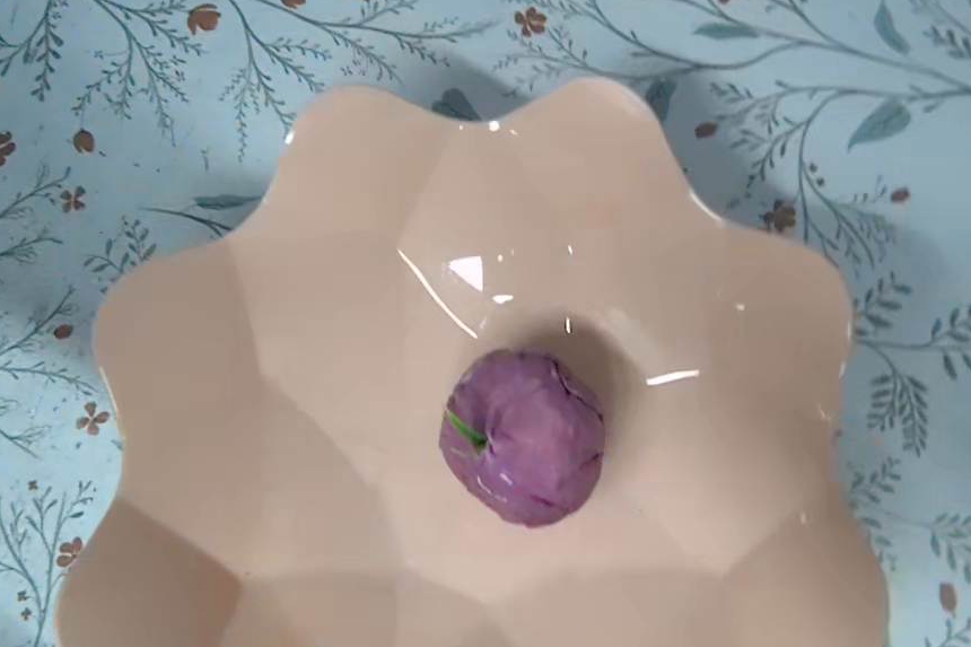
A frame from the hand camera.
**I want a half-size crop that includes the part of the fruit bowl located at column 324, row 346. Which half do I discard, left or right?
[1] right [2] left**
1

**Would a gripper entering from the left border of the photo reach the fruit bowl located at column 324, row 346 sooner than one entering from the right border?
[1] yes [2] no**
1

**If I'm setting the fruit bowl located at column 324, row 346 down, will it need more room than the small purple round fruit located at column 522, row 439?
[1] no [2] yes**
2

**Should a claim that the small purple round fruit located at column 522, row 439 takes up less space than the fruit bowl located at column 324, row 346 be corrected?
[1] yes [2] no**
2

